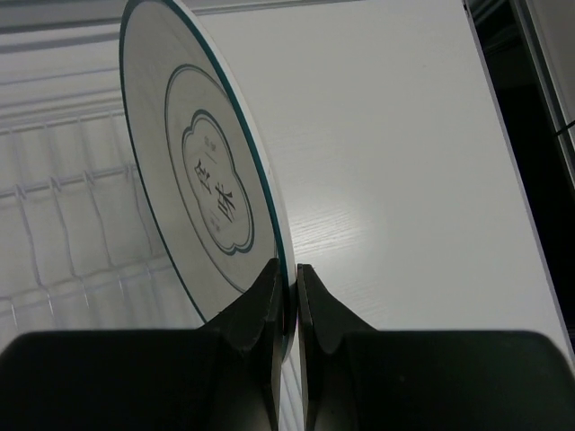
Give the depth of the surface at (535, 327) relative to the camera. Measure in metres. 0.473m
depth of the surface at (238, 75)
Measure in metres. 0.415m
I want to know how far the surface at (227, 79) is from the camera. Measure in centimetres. 11.7cm
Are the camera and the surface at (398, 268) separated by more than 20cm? Yes
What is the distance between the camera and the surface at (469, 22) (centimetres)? 51.4cm
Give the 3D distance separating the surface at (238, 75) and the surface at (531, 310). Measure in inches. 19.3in
